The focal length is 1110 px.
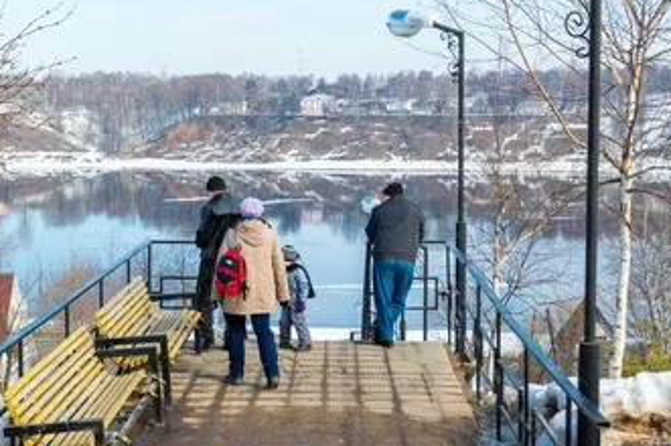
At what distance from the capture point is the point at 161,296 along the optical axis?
10463 mm

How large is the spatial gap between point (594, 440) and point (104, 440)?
2643mm

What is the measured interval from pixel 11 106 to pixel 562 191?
11.9 metres

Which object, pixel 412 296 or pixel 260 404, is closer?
pixel 260 404

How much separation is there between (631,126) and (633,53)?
41.1 inches

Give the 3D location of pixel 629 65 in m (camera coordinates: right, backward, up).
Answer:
(3.53, -13.68, 1.89)

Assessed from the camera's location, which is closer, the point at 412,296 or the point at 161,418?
the point at 161,418

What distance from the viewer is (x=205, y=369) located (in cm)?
963

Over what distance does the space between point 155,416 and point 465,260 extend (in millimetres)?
3372

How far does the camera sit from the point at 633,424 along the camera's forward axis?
22.9 ft

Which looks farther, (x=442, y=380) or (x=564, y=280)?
(x=564, y=280)

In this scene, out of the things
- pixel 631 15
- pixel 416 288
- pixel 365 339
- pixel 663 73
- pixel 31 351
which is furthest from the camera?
pixel 416 288

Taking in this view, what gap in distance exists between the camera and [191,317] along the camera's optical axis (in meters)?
9.60

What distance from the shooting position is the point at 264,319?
861cm

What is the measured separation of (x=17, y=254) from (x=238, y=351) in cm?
5258

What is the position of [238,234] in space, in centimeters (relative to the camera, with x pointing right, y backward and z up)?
(-76, -872, -9)

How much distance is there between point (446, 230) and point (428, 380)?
5151 centimetres

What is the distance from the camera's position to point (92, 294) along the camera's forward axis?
4250 centimetres

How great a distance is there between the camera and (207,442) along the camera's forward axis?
748 cm

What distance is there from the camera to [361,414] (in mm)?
8172

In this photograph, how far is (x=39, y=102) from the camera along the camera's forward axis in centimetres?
598

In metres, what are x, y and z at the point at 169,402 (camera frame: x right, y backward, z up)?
(-1.25, -8.31, -1.35)

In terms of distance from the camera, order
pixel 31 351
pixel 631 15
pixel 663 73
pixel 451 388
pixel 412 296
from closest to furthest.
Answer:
pixel 451 388
pixel 631 15
pixel 663 73
pixel 31 351
pixel 412 296
